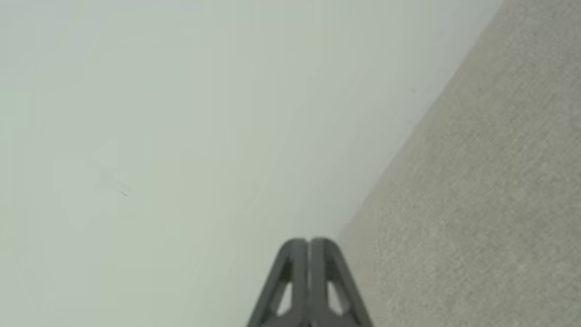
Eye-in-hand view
Measured from the camera, the farther of the spot at column 198, row 259 and the spot at column 258, row 59 is the spot at column 198, row 259.
Looking at the spot at column 486, row 175 and the spot at column 234, row 173, the one further back is the spot at column 234, row 173.
The camera sees the spot at column 122, row 288 at a depth of seven hundred ninety-seven millimetres.
From the lens, the spot at column 142, row 161 is about six hundred eighty-four millimetres away.
The spot at column 136, row 54 has a depth from the camera of six hundred seventeen millimetres.
